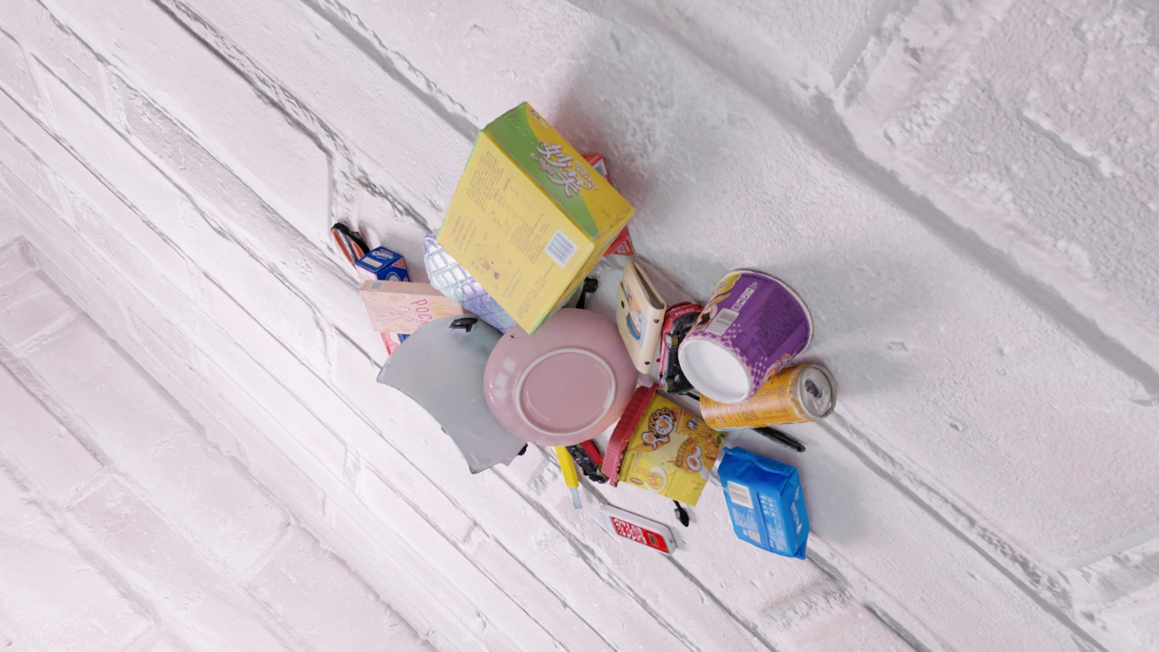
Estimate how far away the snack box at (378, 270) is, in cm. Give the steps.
Endpoints: (370, 250), (405, 340)
True size ~ 15.3 cm
Size in pixels = sqrt((405 - 370)**2 + (340 - 250)**2) = 97 px
Focal length ~ 830 px
Distance = focal length * true size / size in pixels = 830 * 15.3 / 97 = 130.9 cm
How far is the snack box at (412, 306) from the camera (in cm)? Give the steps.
Endpoints: (364, 306), (465, 311)
True size ~ 14.9 cm
Size in pixels = sqrt((465 - 364)**2 + (311 - 306)**2) = 101 px
Distance = focal length * true size / size in pixels = 830 * 14.9 / 101 = 122.4 cm
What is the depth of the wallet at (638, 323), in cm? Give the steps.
Endpoints: (630, 258), (651, 374)
True size ~ 13.1 cm
Size in pixels = sqrt((651 - 630)**2 + (374 - 258)**2) = 118 px
Distance = focal length * true size / size in pixels = 830 * 13.1 / 118 = 92.1 cm
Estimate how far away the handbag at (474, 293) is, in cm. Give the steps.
Endpoints: (423, 241), (507, 331)
True size ~ 15.6 cm
Size in pixels = sqrt((507 - 423)**2 + (331 - 241)**2) = 123 px
Distance = focal length * true size / size in pixels = 830 * 15.6 / 123 = 105.3 cm
